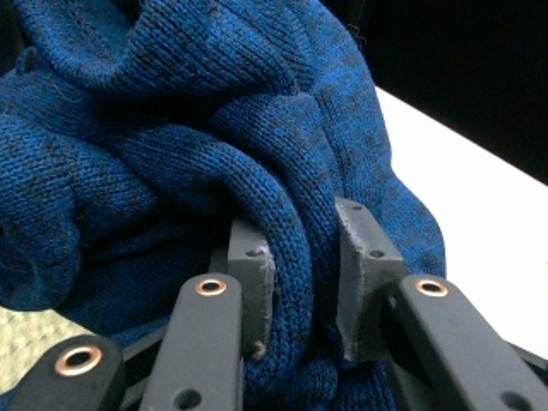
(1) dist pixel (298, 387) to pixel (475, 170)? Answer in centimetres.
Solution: 60.6
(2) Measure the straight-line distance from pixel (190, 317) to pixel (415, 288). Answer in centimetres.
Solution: 4.3
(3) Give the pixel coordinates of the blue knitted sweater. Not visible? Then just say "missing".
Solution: (160, 161)
